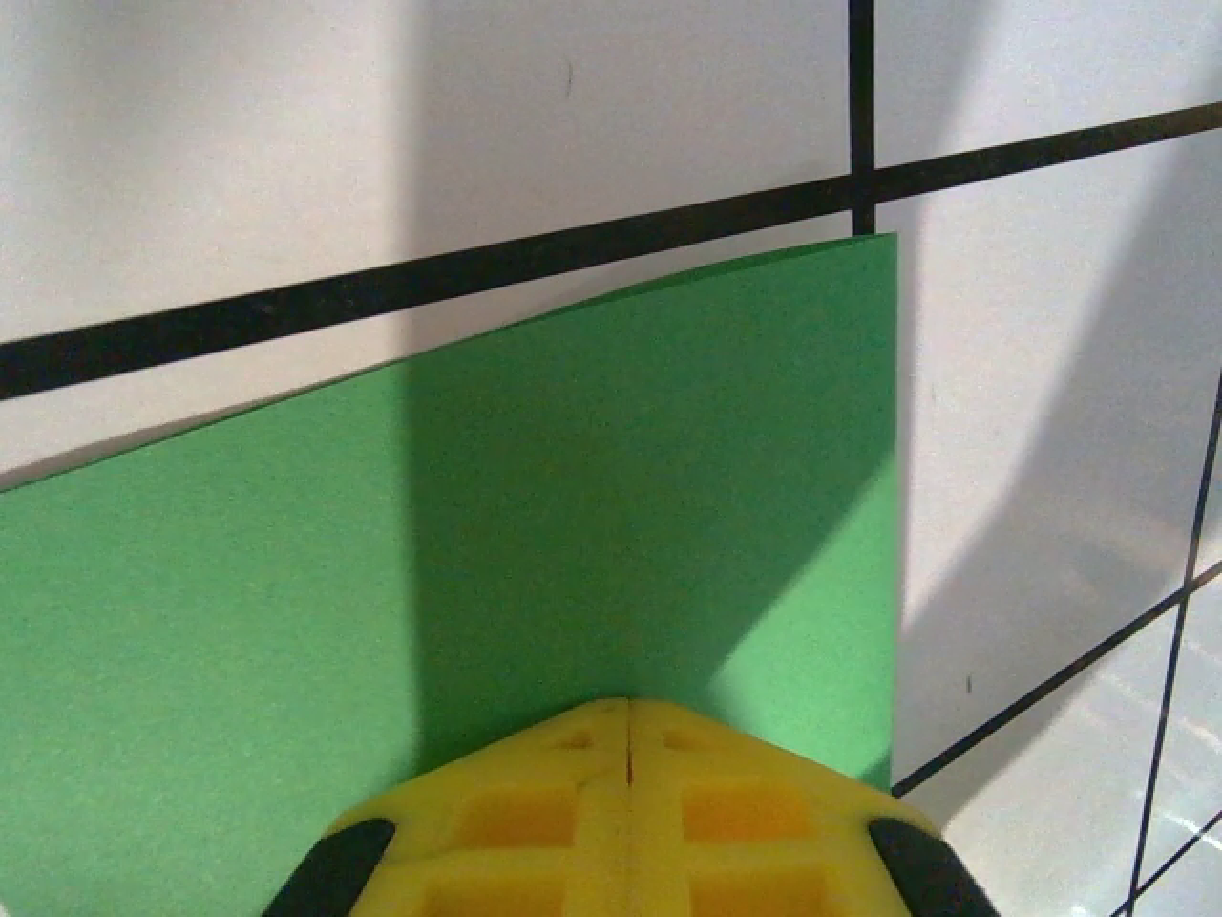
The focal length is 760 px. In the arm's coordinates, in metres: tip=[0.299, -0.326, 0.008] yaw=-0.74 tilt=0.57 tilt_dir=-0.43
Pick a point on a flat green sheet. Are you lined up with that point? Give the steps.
Flat green sheet: pixel (573, 537)
Where the gripper would land: (618, 738)
Offset right in the image ≈ -0.006 m
Offset up in the image ≈ 0.029 m
Image right, in the arm's axes = (cos(yaw), sin(yaw)) = (cos(-0.74), sin(-0.74)) = (0.738, -0.674)
Image up, in the arm's axes = (-sin(yaw), cos(yaw)) = (0.674, 0.738)
Move = offset right × image right + offset up × image up = -0.006 × (0.738, -0.674) + 0.029 × (0.674, 0.738) = (0.015, 0.025) m
Goal = tip + move = (0.299, -0.326) + (0.015, 0.025) = (0.314, -0.301) m
Distance to move = √(0.015² + 0.025²) = 0.029 m
Lined up (within 0.02 m)? 0.029 ≥ 0.02, so no
